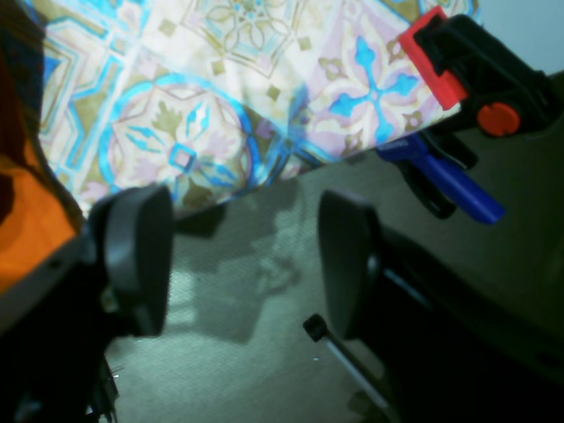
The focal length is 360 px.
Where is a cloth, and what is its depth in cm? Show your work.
Location: (206, 96)
Endpoints: (27, 106), (440, 106)
Size in the image = 440 - 27 = 413 px
Physical size ~ 23.8 cm
Distance = focal length * physical size / size in the image = 360 * 23.8 / 413 = 20.7 cm
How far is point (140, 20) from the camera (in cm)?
18.6
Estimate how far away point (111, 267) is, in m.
0.081
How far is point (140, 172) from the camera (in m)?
0.191
